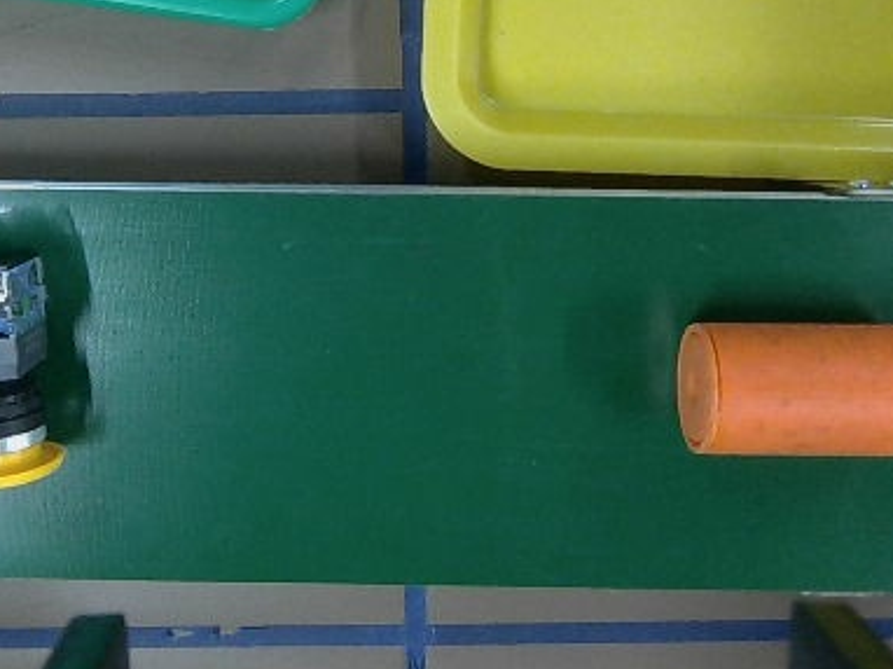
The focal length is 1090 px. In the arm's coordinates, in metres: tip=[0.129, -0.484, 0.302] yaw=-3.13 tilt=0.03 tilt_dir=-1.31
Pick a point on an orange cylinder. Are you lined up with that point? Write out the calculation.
Orange cylinder: at (765, 387)
Spot straight below the gripper: (412, 347)
Gap right in the image ≈ 0.118 m
Gap up in the image ≈ -0.011 m
Image right, in the arm's axes = (cos(yaw), sin(yaw)) = (cos(-3.13), sin(-3.13)) = (-1.000, -0.012)
Image up, in the arm's axes = (-sin(yaw), cos(yaw)) = (0.012, -1.000)
Move = gap right × image right + gap up × image up = 0.118 × (-1.000, -0.012) + (-0.011) × (0.012, -1.000) = (-0.118, 0.010) m
New position = tip + move = (0.129, -0.484) + (-0.118, 0.010) = (0.011, -0.474) m
Length of the move = √((-0.118)² + 0.010²) = 0.118 m
Lined up (within 0.02 m)? 0.118 ≥ 0.02, so no
